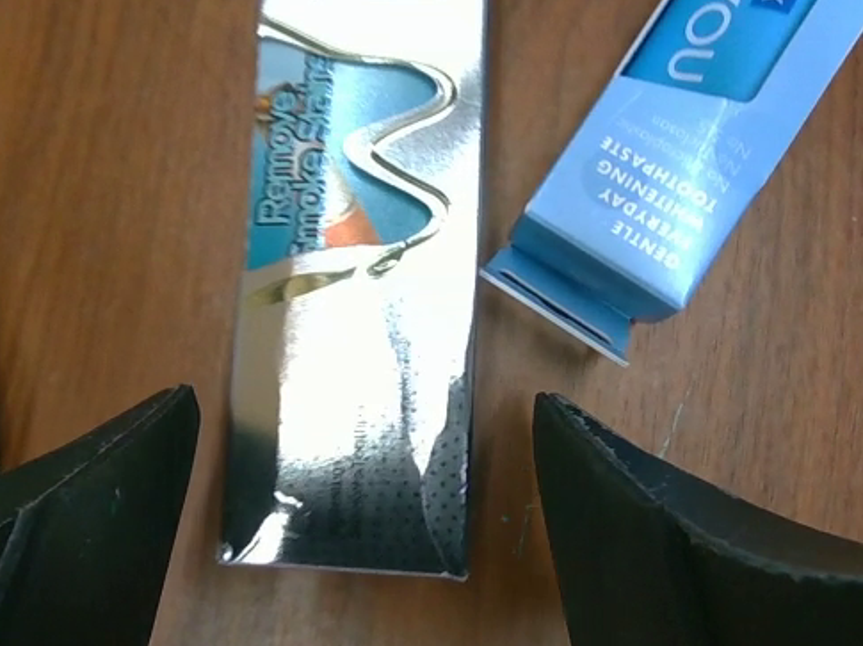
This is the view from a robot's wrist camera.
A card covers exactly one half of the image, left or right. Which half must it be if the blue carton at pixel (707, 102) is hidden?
Right
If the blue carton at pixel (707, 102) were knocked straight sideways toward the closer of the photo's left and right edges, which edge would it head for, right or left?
Right
